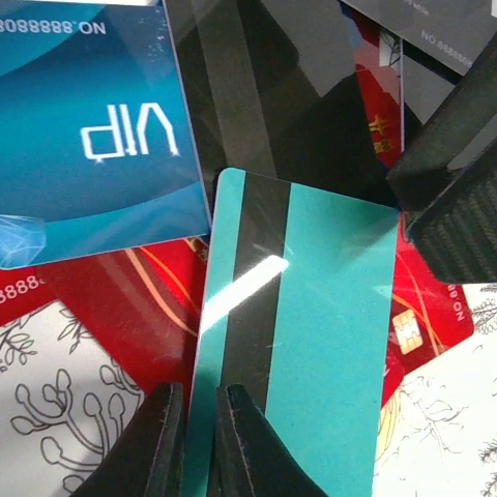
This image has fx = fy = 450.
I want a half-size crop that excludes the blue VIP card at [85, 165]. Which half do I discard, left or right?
Left.
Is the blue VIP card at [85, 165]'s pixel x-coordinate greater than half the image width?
No.
